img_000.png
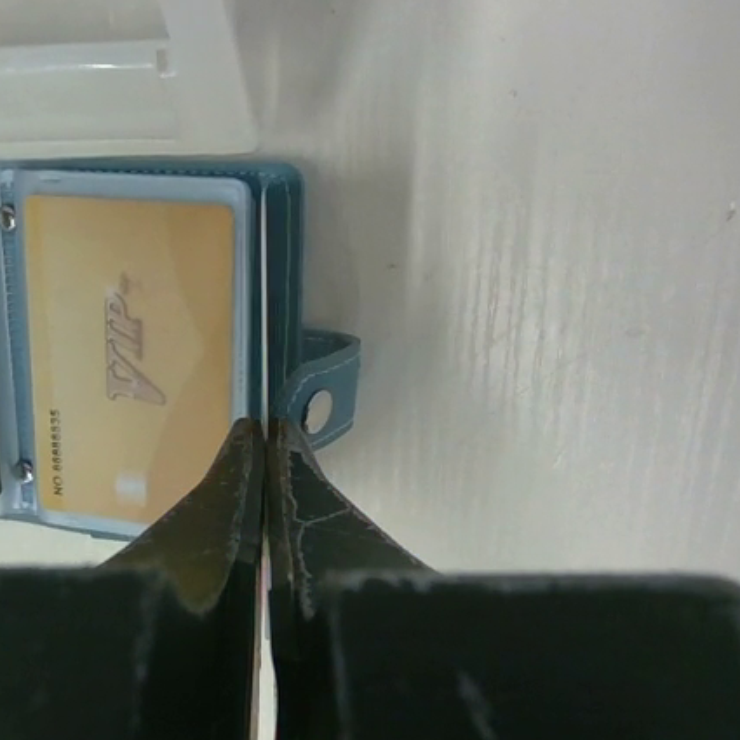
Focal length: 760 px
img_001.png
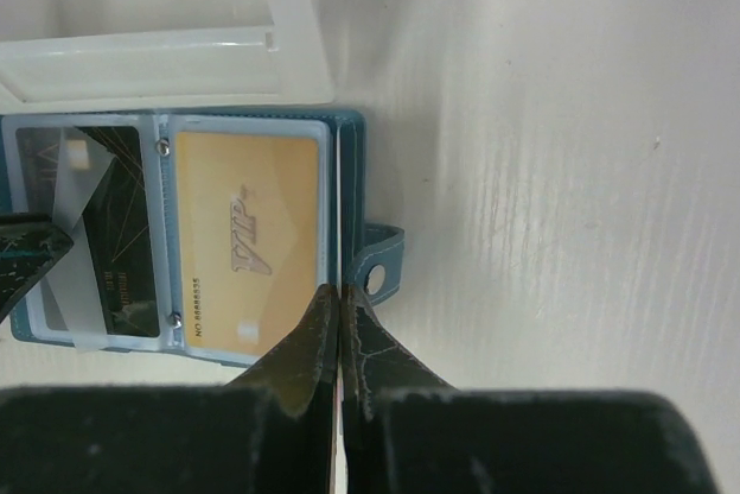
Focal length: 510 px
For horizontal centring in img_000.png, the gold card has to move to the right.
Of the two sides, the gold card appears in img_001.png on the left.
